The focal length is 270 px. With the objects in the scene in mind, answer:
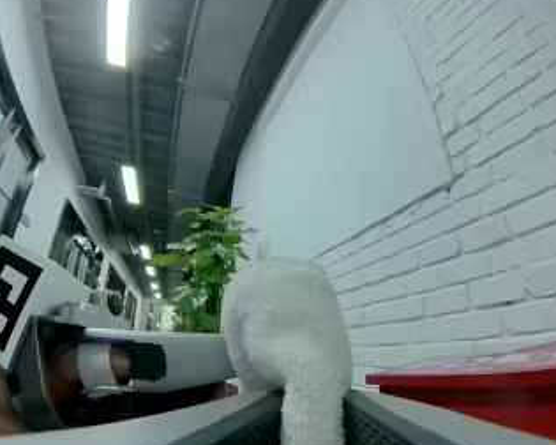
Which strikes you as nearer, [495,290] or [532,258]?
[532,258]

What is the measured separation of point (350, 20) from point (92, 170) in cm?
412.6

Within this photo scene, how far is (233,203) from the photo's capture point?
10.496ft

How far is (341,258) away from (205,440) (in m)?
0.92

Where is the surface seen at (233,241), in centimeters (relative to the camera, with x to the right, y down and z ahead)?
(-25.7, 10.4, 155.0)

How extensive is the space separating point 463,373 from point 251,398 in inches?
11.33

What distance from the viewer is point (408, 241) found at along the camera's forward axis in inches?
26.03

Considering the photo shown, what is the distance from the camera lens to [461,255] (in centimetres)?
50.1

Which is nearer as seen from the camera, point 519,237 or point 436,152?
point 519,237

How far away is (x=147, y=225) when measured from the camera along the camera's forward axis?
5109 mm

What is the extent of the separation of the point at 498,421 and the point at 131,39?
3.20m

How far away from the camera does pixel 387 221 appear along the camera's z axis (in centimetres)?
75.8

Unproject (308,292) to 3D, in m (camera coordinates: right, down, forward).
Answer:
(0.012, 0.028, 0.103)

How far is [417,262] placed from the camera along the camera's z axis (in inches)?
24.20

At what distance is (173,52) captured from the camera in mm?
2382

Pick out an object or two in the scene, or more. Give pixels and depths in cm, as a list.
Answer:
- cloth (297, 438): 7.7 cm

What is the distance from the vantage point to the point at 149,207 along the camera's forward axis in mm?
4660

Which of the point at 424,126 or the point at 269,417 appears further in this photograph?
the point at 424,126
